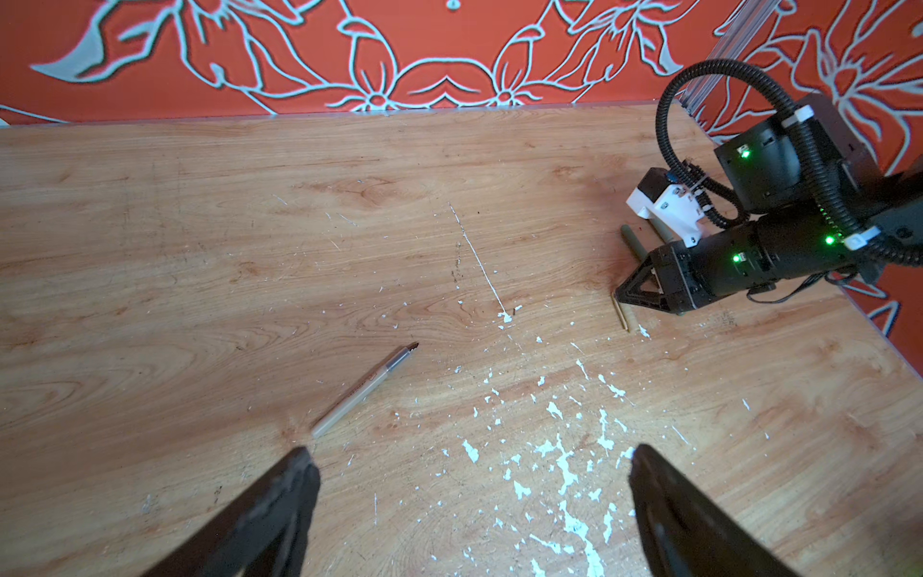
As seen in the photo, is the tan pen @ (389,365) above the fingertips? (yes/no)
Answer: Yes.
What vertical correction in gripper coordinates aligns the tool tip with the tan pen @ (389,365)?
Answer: You'd move 5.2 inches down.
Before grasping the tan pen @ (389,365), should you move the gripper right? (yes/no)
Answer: no
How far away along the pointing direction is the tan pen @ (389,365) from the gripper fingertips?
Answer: It's 7.6 inches.
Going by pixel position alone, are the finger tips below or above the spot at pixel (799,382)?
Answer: In the frame, the finger tips are below the spot at pixel (799,382).
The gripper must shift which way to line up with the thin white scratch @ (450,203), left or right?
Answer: From what I can see, left.
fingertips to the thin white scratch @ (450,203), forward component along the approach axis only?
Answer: 15.4 inches in the pointing direction.
